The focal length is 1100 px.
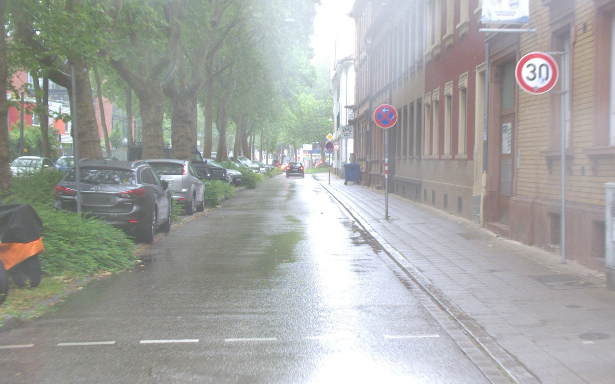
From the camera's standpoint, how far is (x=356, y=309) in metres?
11.8

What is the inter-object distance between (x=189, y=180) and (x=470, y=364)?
68.3 ft

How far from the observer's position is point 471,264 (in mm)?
16486

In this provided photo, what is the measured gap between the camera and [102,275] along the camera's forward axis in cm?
1494

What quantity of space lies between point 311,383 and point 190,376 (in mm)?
968

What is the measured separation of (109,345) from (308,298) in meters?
3.77

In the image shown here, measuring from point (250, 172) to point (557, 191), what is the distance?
146 ft

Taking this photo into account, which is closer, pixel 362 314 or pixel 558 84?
pixel 362 314

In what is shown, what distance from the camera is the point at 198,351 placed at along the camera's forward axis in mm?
9541

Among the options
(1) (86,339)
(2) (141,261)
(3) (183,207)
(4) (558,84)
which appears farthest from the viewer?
(3) (183,207)

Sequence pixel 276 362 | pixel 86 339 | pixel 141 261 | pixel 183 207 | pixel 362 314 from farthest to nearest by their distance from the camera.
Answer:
pixel 183 207
pixel 141 261
pixel 362 314
pixel 86 339
pixel 276 362

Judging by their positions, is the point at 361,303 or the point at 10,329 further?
the point at 361,303

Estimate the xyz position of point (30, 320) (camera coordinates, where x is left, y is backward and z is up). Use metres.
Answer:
(2.79, -11.12, -1.34)

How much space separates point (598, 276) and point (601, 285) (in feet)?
3.75

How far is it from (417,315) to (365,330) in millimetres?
1218

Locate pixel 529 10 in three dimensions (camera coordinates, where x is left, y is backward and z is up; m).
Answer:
(-3.77, -18.45, 2.98)

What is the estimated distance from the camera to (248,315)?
38.1 ft

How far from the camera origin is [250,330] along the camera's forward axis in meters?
10.5

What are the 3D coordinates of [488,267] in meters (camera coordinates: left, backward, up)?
(-2.63, -15.79, -1.14)

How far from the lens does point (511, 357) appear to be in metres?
9.08

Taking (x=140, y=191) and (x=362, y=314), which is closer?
(x=362, y=314)

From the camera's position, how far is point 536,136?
19128 millimetres

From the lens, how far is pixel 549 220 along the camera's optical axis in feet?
58.2
